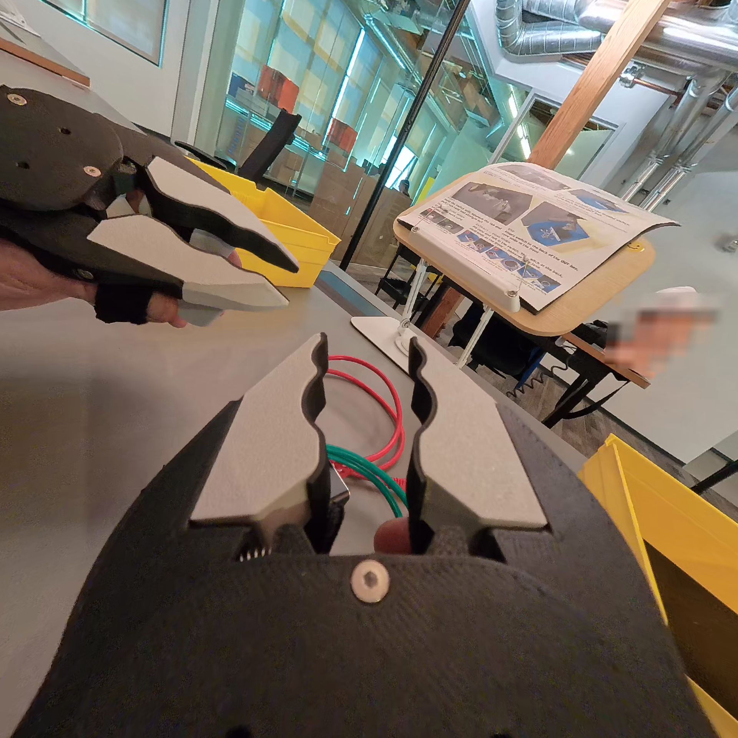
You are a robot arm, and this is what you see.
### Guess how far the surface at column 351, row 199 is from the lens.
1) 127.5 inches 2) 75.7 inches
1

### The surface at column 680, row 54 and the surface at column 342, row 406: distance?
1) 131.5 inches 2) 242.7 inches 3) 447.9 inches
1

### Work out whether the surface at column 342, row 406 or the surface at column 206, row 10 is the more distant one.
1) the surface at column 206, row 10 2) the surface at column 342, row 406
1

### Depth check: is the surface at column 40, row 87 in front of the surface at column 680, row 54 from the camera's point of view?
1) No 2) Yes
2

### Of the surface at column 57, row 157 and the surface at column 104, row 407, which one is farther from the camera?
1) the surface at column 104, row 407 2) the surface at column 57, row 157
1

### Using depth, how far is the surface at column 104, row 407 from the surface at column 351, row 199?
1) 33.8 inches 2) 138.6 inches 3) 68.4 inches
2

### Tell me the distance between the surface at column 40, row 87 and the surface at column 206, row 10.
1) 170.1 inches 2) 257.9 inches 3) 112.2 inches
1

